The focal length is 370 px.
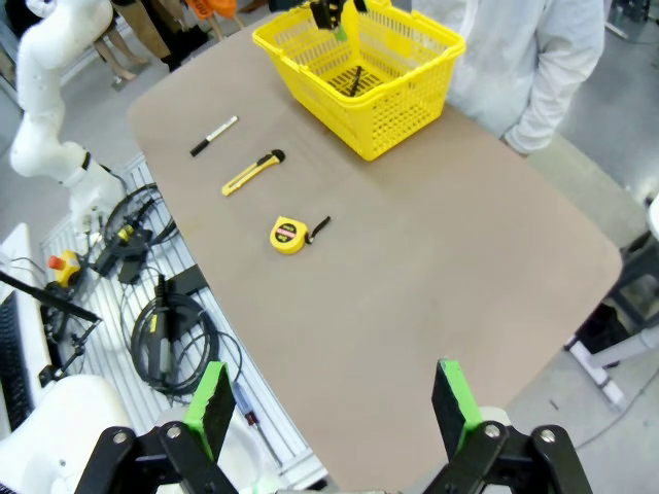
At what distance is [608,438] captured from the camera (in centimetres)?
105.5

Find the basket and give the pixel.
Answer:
(381, 114)

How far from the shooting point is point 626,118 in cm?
165.0

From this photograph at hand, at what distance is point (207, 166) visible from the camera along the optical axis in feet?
2.511

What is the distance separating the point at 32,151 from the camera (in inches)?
25.36

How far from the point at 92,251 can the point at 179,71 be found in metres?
0.593

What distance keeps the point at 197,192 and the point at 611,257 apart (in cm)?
80.0

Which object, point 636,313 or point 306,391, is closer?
point 306,391

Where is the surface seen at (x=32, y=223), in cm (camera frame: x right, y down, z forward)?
(-229.1, -23.9, 223.0)

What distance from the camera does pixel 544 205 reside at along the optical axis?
0.576 m

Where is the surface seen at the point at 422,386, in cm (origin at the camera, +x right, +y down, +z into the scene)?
(13.3, 18.8, 50.0)

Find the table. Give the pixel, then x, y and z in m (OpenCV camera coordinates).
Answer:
(412, 258), at (0.132, 0.006, 0.585)

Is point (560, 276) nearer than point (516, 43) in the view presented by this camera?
Yes

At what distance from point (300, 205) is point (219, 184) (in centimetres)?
19.0

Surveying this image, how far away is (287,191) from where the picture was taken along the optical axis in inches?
27.17

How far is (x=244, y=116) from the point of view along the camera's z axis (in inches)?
31.95

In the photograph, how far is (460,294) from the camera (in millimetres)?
544

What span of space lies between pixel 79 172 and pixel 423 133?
2.797 ft

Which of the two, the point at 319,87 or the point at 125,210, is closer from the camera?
the point at 319,87
